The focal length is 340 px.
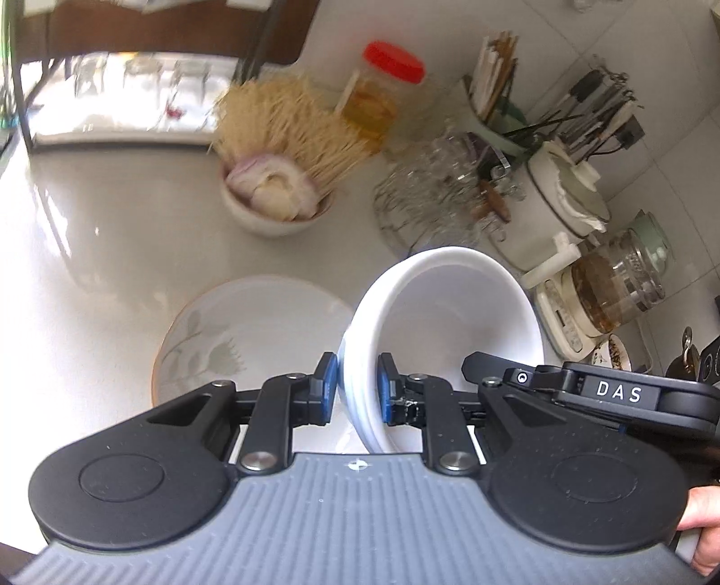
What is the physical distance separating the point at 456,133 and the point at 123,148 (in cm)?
42.8

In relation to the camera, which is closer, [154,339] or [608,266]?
[154,339]

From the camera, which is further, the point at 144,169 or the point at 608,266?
the point at 608,266

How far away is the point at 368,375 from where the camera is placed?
0.123 metres

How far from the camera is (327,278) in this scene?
362 millimetres

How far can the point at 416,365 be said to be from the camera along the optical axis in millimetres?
183

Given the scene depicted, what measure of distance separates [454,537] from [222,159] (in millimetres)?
328

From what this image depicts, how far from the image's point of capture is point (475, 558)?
0.116ft

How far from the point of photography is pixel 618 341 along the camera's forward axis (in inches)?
21.15

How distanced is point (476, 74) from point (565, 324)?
428 millimetres

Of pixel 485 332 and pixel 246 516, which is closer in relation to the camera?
pixel 246 516

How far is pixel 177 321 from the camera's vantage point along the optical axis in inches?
8.63

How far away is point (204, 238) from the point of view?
0.314 metres

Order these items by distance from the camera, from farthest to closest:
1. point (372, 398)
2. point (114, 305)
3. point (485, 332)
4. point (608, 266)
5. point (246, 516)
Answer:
point (608, 266) → point (114, 305) → point (485, 332) → point (372, 398) → point (246, 516)

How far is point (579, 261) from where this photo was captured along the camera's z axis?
52.9cm

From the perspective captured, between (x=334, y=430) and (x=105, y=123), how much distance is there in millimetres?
446

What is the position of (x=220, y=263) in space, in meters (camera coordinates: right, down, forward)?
(-0.136, -0.018, 0.311)

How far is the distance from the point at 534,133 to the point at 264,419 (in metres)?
0.661

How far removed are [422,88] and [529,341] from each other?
1.331ft

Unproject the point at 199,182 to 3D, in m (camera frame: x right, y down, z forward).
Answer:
(-0.181, -0.113, 0.340)

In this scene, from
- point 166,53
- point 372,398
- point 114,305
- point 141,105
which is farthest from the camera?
point 141,105

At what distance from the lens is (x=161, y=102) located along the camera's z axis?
13.02 inches

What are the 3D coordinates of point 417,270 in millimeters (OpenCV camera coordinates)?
(26, -6, 147)
